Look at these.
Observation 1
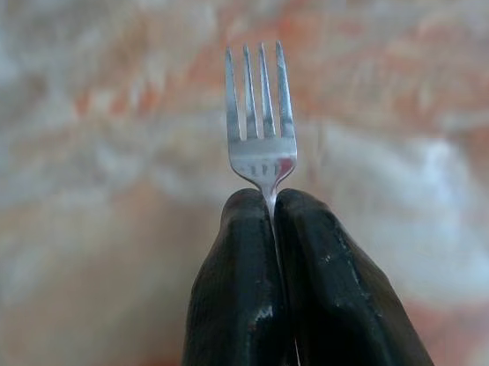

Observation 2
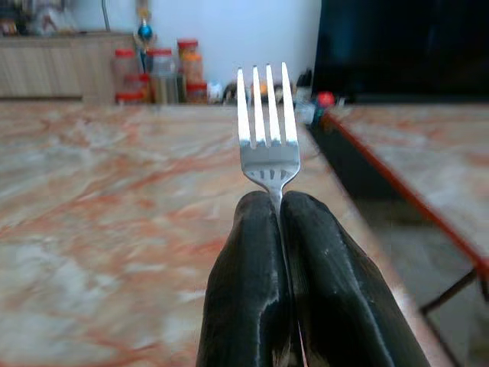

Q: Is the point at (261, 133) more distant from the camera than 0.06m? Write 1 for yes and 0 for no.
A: 1
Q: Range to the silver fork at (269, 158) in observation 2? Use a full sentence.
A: Seen from the camera, the silver fork at (269, 158) in observation 2 lies at a depth of 0.119m.
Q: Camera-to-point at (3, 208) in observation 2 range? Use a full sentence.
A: The point at (3, 208) in observation 2 lies at roughly 0.380m from the camera.
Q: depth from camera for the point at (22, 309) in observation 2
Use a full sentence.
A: The point at (22, 309) in observation 2 has a depth from the camera of 0.250m.
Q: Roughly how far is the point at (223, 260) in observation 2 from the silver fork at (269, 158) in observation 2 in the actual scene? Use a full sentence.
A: The point at (223, 260) in observation 2 and the silver fork at (269, 158) in observation 2 are 0.058m apart.
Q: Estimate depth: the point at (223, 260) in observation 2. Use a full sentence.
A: From the look of it, the point at (223, 260) in observation 2 is 0.070m from the camera.
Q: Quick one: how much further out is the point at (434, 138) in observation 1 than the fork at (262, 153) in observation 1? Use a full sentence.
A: The offset in depth of the point at (434, 138) in observation 1 relative to the fork at (262, 153) in observation 1 is 0.064m.
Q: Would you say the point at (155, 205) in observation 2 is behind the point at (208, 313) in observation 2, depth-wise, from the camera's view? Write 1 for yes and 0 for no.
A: 1
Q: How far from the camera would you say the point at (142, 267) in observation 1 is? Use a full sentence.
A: The photo places the point at (142, 267) in observation 1 at a depth of 0.144m.
